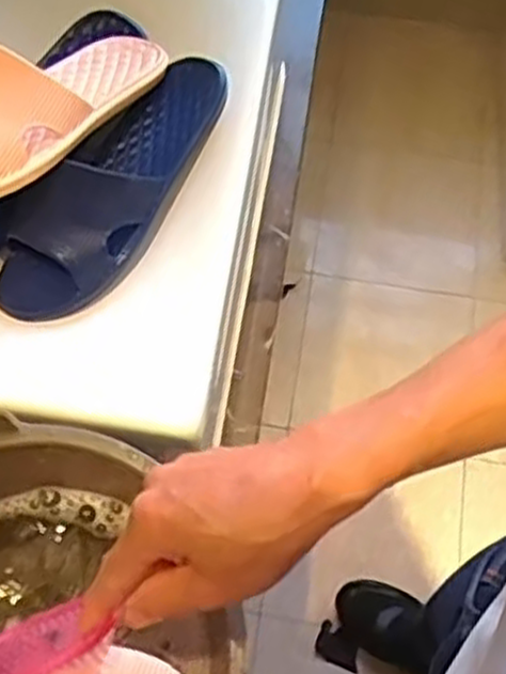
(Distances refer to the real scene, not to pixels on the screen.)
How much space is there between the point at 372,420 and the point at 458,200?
1.297 metres

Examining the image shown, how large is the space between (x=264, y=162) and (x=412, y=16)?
0.863 m

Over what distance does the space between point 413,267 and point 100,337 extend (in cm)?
92.9

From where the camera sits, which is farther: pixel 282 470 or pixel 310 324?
pixel 310 324

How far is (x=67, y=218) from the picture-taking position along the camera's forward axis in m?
0.653

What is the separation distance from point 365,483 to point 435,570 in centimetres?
102.6

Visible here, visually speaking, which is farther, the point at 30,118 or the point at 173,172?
the point at 173,172

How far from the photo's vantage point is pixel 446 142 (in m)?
1.605

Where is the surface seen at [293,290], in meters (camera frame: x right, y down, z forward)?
(0.070, -0.084, 1.473)

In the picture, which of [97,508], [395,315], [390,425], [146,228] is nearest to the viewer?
[390,425]

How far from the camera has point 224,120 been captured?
0.760m

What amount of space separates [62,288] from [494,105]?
1.180 meters

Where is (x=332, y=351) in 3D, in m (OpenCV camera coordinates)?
(0.136, 0.024, 1.433)

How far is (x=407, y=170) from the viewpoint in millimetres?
1624

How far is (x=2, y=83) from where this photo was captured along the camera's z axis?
2.009 feet

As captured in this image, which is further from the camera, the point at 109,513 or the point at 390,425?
the point at 109,513

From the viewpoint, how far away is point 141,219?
0.673 meters

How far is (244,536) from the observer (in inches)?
15.72

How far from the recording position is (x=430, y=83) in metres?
1.568

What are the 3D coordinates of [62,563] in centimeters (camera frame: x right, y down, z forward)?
(-14.0, 16.5, 62.2)

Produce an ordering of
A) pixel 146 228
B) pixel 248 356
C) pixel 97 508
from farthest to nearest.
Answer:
pixel 248 356 → pixel 146 228 → pixel 97 508

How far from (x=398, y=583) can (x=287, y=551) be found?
102.1 centimetres

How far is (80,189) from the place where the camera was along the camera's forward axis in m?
0.652
